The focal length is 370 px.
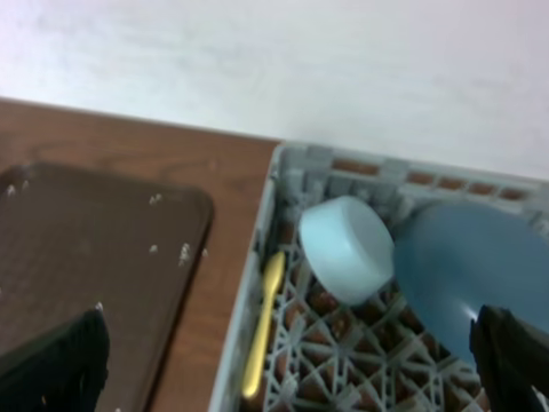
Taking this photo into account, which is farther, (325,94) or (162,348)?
(325,94)

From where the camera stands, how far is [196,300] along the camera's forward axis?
43.7 cm

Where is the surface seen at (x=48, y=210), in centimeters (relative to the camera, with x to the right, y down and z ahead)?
(-30.1, 0.5, 49.8)

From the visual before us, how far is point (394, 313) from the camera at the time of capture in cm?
41.9

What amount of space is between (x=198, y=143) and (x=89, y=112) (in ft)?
0.647

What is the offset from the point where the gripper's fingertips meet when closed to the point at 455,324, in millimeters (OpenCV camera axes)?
(162, 72, 235)

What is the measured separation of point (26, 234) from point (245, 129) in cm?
33.3

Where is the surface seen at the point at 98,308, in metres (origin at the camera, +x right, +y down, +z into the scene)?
(-0.198, 0.116, 0.422)

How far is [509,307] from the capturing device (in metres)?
0.323

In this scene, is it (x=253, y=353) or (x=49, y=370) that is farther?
(x=253, y=353)

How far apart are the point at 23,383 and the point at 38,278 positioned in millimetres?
439

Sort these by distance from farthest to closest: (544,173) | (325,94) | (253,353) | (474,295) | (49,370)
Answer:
(544,173)
(325,94)
(253,353)
(474,295)
(49,370)

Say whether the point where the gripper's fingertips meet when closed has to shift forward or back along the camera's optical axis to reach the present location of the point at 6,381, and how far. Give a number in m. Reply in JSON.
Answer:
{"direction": "back", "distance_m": 0.029}

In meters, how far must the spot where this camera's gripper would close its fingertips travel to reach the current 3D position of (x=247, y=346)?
0.293

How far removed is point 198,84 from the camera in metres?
0.540

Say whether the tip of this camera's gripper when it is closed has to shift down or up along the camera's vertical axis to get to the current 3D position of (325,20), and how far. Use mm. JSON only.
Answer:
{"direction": "up", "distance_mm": 258}

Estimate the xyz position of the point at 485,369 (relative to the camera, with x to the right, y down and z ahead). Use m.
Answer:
(0.048, 0.037, 0.082)

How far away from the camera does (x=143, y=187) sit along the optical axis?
526 mm

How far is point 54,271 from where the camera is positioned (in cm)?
44.5

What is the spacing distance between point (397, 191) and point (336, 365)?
22.6 cm

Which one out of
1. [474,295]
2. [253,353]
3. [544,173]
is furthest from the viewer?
[544,173]

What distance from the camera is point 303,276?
0.444 metres

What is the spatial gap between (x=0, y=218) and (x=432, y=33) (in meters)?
0.591

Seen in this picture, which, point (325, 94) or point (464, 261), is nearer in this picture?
point (464, 261)

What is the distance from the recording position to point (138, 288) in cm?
43.9

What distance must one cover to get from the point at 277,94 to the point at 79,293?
36.2cm

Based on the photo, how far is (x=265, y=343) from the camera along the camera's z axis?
1.272 ft
